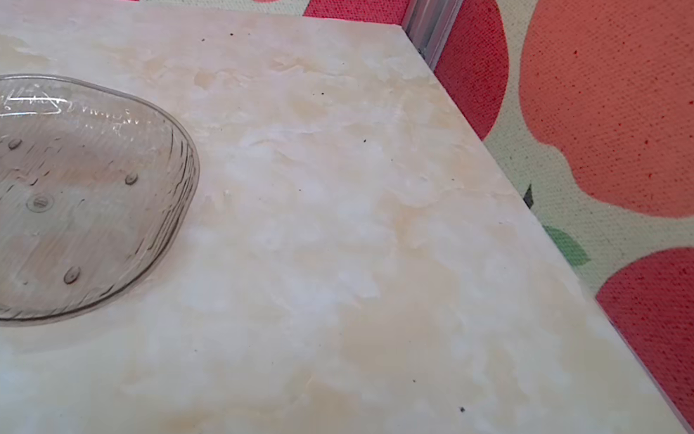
Order point [370, 58] and point [72, 53] by distance to the camera: which is closest?
point [72, 53]
Order point [332, 407] and point [114, 131] by distance to the camera: which is closest?
point [332, 407]
Order point [523, 145] and point [401, 405] by distance to the camera: which is closest?
point [401, 405]
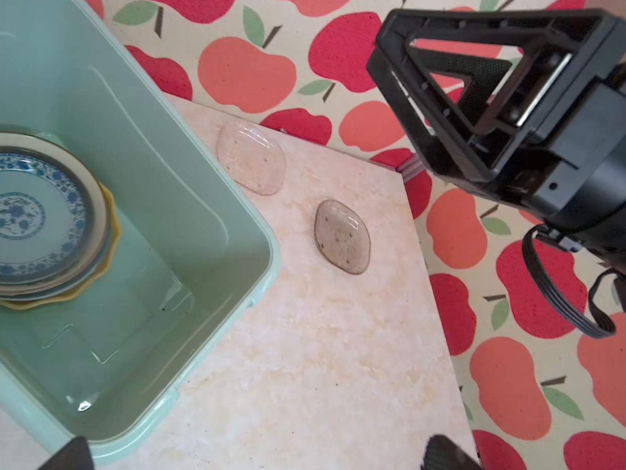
Order point [277, 289] and point [44, 319] by distance to the camera: which is closest?
point [44, 319]
Order point [111, 438] and point [81, 277] by distance to the camera: which is closest?
point [111, 438]
Order point [240, 195] and point [436, 15] by distance to the camera: which is closest?
point [436, 15]
